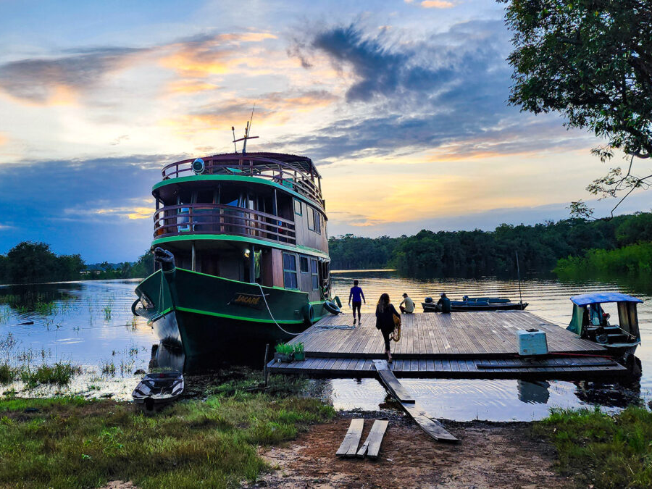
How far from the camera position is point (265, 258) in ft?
51.7

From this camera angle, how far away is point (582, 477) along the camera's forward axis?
5363 millimetres

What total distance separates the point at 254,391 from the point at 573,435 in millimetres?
6645

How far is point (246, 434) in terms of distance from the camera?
22.9 ft

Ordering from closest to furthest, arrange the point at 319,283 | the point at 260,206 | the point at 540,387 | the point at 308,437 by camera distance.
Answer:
the point at 308,437
the point at 540,387
the point at 260,206
the point at 319,283

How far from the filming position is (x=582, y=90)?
9.63 meters

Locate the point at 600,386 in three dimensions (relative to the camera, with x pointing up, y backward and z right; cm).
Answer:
(-324, -1105, 621)

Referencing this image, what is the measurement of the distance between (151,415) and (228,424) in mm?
1969

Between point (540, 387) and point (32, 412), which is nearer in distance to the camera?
point (32, 412)

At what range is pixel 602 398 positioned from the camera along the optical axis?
1018 centimetres

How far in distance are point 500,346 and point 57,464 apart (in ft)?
35.1

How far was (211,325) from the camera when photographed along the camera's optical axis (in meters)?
14.0

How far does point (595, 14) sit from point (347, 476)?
7.61 metres

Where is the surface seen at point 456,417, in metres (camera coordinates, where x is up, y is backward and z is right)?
(-3.24, -8.89, 2.42)

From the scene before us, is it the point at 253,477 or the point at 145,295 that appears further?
the point at 145,295

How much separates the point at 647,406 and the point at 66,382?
47.5 feet

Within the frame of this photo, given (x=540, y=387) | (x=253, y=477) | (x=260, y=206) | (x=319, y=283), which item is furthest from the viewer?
(x=319, y=283)

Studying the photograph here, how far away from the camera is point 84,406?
31.3 feet

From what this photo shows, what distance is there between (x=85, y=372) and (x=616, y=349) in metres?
15.4

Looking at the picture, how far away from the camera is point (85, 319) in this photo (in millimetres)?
31748

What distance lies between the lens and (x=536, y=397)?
407 inches

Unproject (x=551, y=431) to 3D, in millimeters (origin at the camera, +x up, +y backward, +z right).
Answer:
(-2778, -7150, 3327)

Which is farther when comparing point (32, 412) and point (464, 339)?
point (464, 339)
